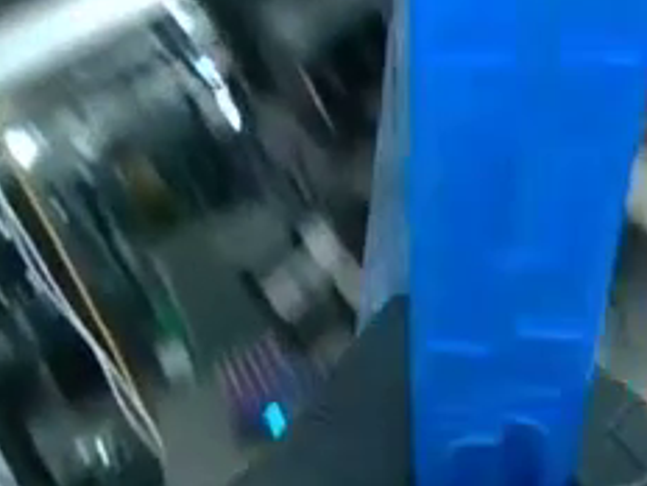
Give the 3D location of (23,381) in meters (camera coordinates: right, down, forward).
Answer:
(-1.180, 0.537, 3.633)

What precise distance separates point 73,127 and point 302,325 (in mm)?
3351

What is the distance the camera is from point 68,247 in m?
3.57

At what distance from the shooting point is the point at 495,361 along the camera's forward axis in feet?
0.21

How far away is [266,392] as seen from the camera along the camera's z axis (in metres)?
1.32

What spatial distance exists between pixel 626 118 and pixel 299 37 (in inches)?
12.31

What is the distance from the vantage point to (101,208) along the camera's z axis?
355.8 cm

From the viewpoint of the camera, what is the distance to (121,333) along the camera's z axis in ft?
11.83

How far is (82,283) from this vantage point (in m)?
3.58

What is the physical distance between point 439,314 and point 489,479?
0.01m

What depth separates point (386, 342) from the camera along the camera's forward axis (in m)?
0.09

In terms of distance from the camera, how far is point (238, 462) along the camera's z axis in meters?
1.14

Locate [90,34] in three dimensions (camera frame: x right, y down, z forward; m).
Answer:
(-0.913, -0.820, 3.508)

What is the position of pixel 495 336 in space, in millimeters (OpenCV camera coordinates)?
(12, 6, 63)

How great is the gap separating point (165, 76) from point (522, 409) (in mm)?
3577

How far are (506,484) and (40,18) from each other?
12.227 ft

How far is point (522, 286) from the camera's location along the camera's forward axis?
6.2 centimetres
